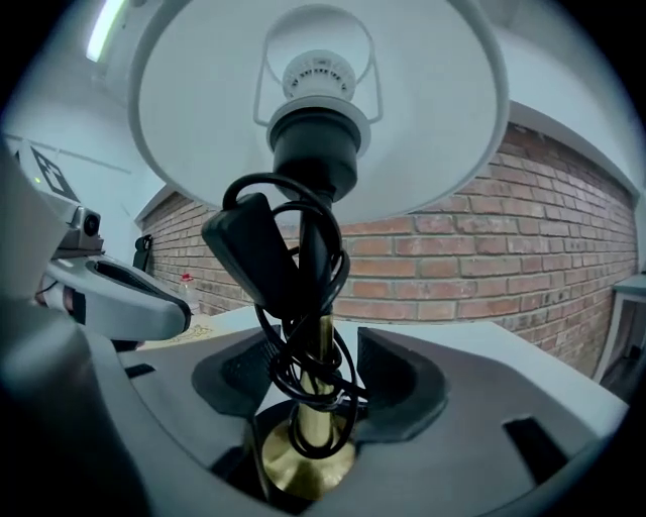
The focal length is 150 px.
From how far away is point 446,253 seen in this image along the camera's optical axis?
0.344 m

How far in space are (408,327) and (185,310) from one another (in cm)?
45.0

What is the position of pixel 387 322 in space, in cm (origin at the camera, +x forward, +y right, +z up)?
(38.5, 17.9, -18.7)

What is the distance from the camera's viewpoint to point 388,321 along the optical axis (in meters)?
0.384

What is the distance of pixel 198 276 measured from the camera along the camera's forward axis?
681 millimetres

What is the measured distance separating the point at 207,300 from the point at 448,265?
0.989m

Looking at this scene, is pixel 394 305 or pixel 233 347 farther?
pixel 394 305

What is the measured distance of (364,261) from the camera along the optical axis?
1.363 ft

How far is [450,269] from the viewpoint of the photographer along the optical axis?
33.8cm

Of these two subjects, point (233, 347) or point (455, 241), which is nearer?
point (233, 347)

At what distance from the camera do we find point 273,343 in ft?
0.274

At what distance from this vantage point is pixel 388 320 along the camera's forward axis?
384mm

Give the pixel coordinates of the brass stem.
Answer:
[316,426]

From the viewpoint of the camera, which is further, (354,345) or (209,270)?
(209,270)

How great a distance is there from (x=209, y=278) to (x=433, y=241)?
0.913m

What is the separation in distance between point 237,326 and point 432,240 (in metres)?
0.567

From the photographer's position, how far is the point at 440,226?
0.353 m

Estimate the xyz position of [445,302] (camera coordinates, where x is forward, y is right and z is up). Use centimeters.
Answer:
(33.7, 33.2, -12.7)
